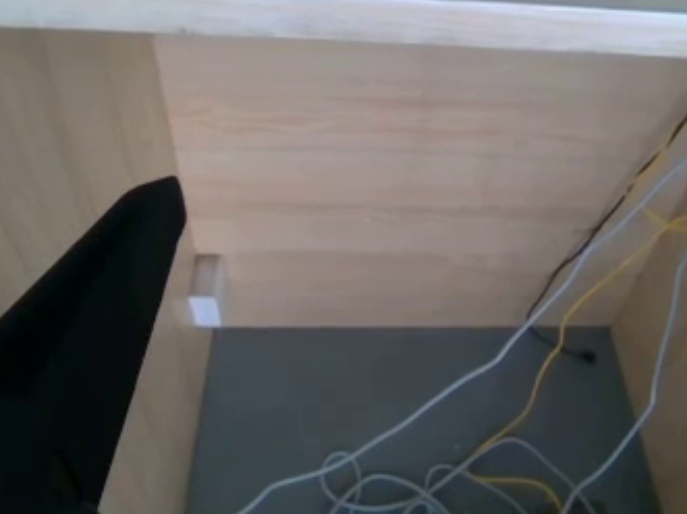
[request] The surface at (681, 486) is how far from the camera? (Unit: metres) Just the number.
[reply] 1.028
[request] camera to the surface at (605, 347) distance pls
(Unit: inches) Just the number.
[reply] 48.8
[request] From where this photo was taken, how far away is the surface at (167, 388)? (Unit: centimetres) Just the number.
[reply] 94.7
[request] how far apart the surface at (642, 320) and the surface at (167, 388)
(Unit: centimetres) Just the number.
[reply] 75.3
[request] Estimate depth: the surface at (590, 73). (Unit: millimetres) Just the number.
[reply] 844
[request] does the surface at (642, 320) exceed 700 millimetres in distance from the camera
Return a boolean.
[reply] true
